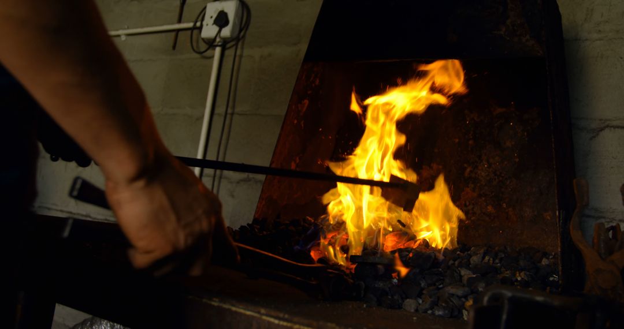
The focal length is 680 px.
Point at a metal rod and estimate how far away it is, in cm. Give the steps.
Position in the image: (285, 173)
Edges: (178, 158), (406, 186)
Size in pixels = √((406 − 178)² + (186 − 158)²) = 230 px
Real size ≈ 37.9 cm
Distance = focal length × real size / size in pixels = 680 × 37.9 / 230 = 112.1 cm
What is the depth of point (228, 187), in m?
1.603
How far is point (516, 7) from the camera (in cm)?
113.0
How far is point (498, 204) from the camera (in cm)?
131.1
